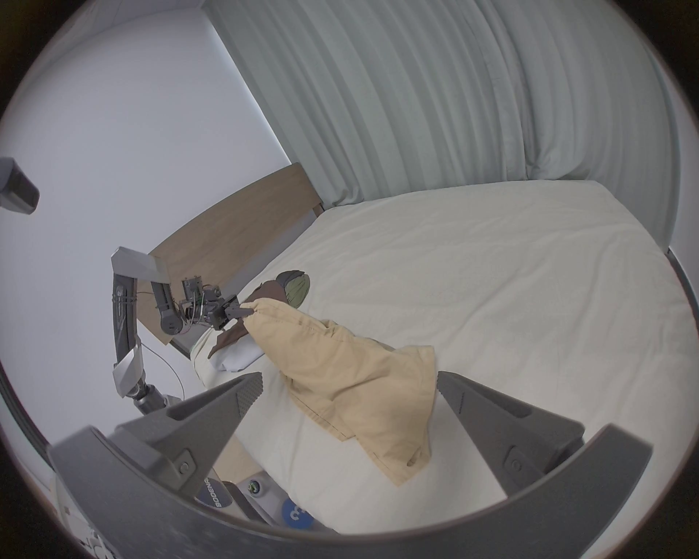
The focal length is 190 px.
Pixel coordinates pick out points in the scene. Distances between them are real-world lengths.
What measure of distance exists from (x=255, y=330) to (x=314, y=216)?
133.9 centimetres

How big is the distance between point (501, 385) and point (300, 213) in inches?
59.08

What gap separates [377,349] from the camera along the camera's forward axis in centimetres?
27.9

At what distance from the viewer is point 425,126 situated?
83.9 centimetres

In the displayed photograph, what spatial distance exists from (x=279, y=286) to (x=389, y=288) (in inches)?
17.88

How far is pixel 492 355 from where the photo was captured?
28.6 centimetres

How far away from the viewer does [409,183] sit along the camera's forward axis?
1164 millimetres

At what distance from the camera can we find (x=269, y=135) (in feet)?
3.96

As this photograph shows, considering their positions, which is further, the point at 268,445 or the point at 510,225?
the point at 510,225

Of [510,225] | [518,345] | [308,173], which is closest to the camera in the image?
[518,345]

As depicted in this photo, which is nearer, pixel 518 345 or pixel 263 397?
pixel 518 345

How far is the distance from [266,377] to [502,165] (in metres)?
1.46

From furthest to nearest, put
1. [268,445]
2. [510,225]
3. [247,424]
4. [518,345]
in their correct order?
[510,225] > [247,424] > [268,445] > [518,345]

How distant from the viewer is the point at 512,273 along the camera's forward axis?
393 mm

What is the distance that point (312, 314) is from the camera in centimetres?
60.9

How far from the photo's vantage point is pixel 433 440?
0.23 metres

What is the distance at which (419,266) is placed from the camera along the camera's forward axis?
0.57m

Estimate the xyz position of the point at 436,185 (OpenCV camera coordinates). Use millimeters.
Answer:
(561, -605, 1063)

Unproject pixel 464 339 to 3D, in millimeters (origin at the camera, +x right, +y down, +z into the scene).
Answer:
(235, 120, 338)

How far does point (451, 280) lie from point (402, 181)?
967 mm

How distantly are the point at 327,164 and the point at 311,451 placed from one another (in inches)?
61.23

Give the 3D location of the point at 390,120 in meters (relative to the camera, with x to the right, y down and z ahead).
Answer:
(0.249, -0.956, 0.908)

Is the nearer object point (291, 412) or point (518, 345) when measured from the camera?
point (518, 345)
